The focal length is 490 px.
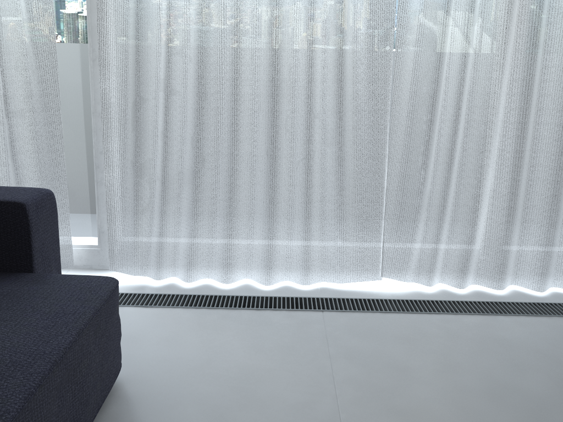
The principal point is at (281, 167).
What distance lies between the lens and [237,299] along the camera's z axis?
190cm

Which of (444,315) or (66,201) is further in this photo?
(66,201)

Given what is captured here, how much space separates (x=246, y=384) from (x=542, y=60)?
62.7 inches

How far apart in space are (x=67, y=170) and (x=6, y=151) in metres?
0.24

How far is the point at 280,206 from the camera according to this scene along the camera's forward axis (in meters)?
1.93

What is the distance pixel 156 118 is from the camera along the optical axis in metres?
1.91

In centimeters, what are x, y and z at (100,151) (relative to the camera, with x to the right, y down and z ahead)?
(-76, -7, 203)

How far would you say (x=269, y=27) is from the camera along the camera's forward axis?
1.79m

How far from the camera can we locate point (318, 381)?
1384 mm

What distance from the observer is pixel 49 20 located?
1860 mm

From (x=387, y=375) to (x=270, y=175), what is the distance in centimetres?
82

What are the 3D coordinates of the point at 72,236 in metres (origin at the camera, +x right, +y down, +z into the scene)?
(-0.92, 0.30, 2.13)

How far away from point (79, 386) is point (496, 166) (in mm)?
1634

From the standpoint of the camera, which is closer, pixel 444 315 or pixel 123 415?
pixel 123 415

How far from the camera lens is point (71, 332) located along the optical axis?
3.44ft

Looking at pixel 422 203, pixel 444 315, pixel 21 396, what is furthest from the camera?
pixel 422 203

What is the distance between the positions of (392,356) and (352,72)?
1.02 meters

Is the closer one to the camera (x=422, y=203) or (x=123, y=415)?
(x=123, y=415)

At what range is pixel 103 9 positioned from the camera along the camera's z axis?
1.80 meters

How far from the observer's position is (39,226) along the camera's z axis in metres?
1.39

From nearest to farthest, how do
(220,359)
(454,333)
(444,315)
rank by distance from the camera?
(220,359) < (454,333) < (444,315)

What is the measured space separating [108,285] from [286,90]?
967 mm

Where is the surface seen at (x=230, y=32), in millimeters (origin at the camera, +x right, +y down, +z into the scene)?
(-193, -510, 1825)
